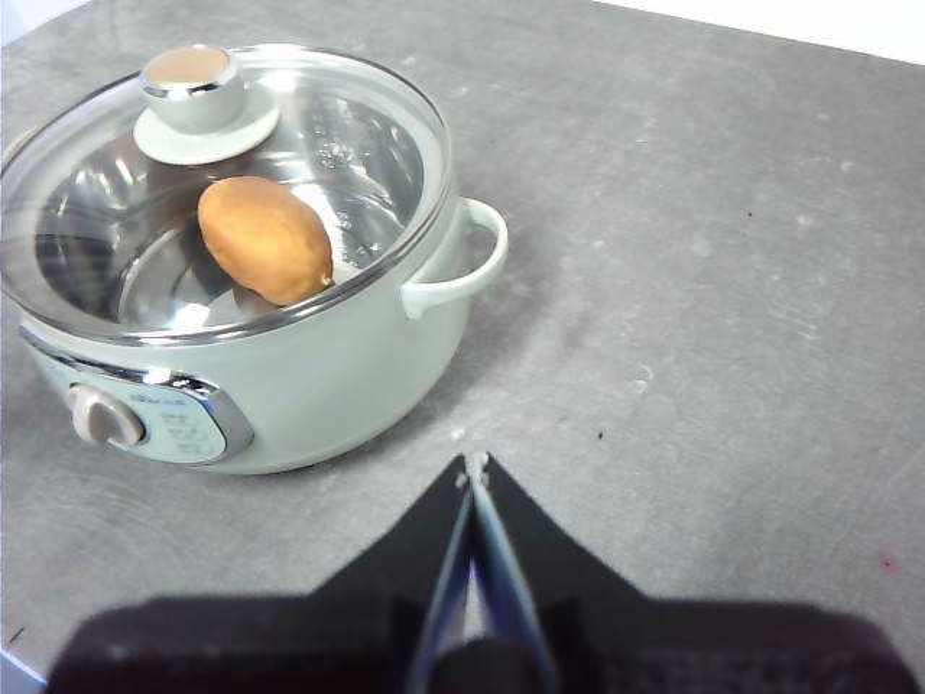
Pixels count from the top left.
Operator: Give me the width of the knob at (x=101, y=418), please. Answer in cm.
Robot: approx. 2.9 cm
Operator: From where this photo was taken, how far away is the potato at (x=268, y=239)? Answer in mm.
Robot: approx. 362 mm
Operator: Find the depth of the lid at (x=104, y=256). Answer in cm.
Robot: approx. 39.9 cm
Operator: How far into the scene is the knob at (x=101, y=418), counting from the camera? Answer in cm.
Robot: approx. 30.4 cm
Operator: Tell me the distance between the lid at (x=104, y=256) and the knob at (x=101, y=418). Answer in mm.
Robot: approx. 140 mm
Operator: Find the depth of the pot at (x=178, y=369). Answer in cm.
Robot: approx. 28.6 cm
